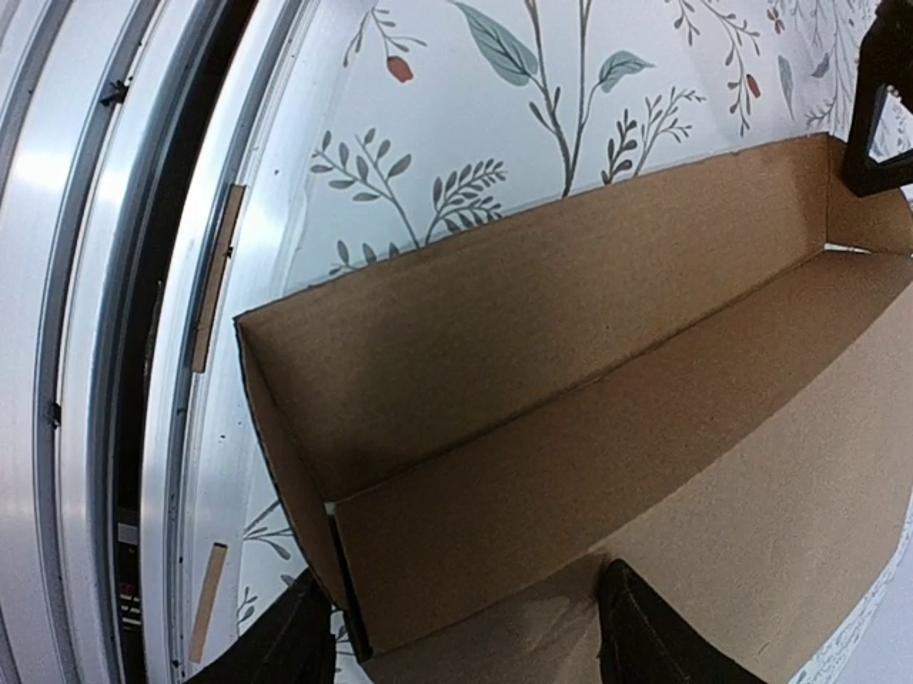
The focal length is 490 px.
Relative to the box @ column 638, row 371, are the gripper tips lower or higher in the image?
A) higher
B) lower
B
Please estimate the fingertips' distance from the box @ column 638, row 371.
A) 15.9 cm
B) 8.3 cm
B
